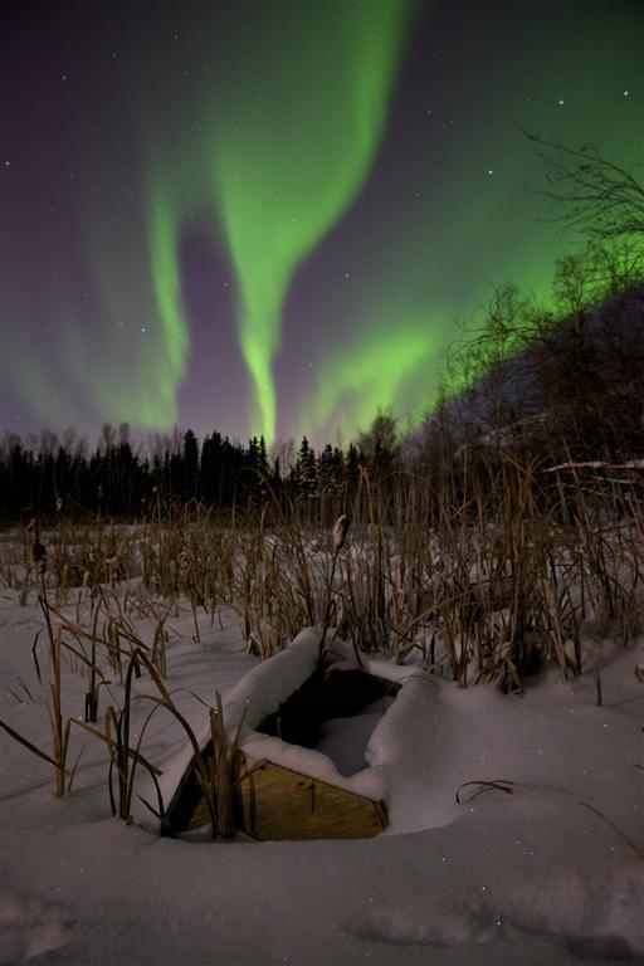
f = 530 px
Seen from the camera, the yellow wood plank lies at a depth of 2.24 m.
